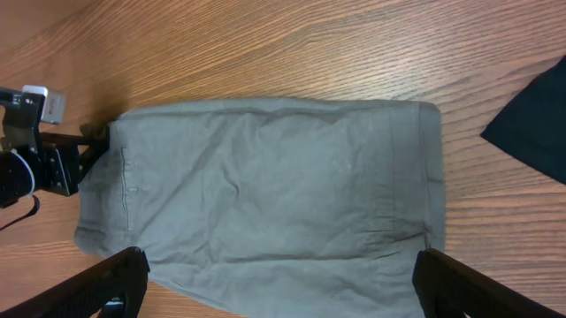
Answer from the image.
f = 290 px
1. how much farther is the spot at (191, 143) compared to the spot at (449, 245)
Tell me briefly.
8.2 cm more distance.
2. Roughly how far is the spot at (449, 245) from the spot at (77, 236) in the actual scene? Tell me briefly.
Approximately 56.5 cm.
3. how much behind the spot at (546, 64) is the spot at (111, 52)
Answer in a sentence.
It's 18.6 cm farther away.
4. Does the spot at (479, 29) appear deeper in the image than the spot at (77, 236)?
no
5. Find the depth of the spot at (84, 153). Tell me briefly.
Roughly 40.8 cm.
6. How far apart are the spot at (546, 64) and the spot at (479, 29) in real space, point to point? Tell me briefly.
About 6.5 cm apart.
